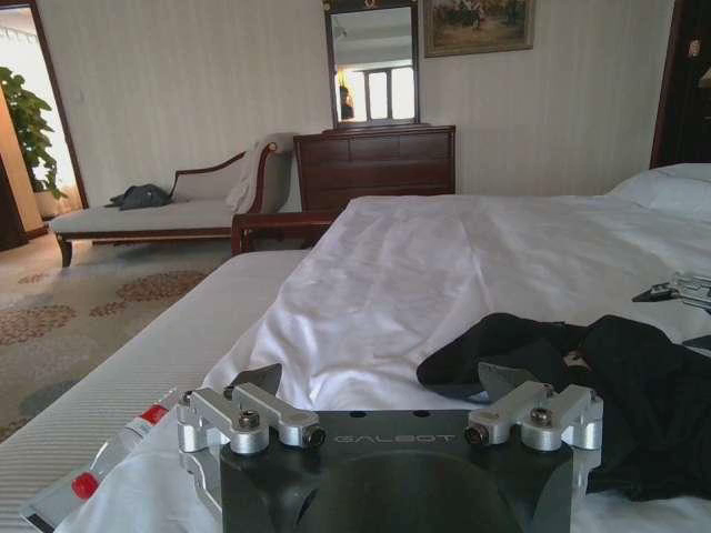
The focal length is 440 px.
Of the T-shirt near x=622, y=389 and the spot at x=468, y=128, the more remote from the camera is the spot at x=468, y=128.
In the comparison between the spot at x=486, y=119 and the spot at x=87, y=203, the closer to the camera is the spot at x=486, y=119.
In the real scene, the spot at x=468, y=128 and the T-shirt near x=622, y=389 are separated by 3.32 meters, point to point.
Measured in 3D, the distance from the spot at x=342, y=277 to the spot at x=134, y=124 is 3.57 meters.
